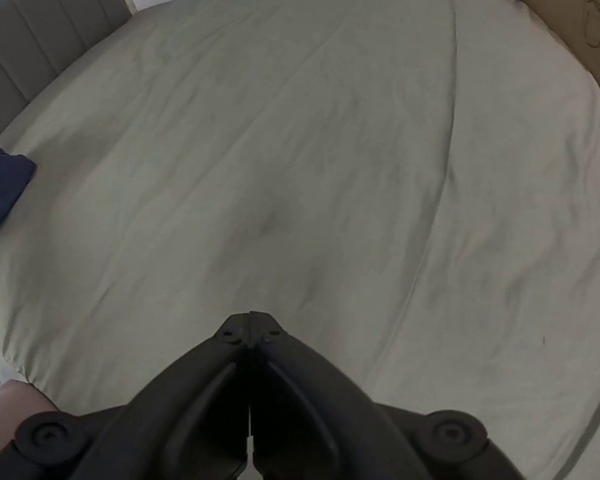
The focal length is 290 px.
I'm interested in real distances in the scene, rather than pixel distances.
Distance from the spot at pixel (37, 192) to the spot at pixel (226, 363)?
45.3 cm.
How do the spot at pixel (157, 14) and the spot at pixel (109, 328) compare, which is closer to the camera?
The spot at pixel (109, 328).
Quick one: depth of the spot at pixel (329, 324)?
21.0 cm.
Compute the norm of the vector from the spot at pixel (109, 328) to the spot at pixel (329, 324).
19.0 cm.
